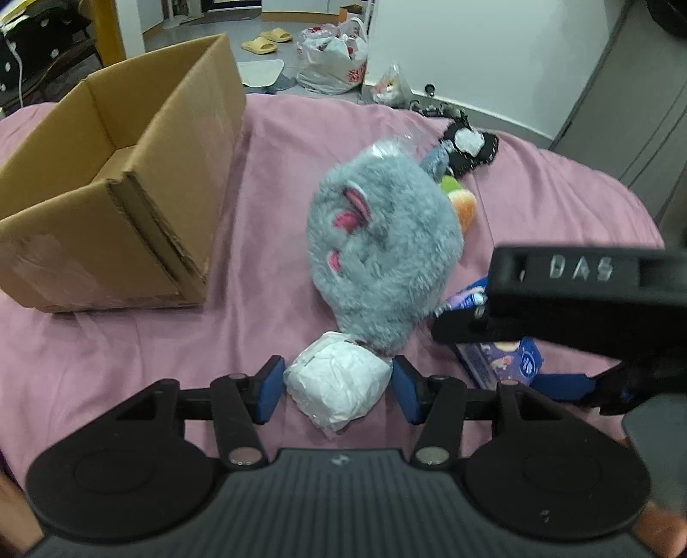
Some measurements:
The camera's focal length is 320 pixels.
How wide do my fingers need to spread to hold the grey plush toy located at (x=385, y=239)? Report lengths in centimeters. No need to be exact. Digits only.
8
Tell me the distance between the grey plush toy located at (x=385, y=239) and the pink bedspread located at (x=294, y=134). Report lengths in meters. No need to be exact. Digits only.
0.18
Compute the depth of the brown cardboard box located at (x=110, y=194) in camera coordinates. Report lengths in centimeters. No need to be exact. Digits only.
9
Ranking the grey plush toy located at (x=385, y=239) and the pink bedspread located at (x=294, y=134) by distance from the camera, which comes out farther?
pink bedspread
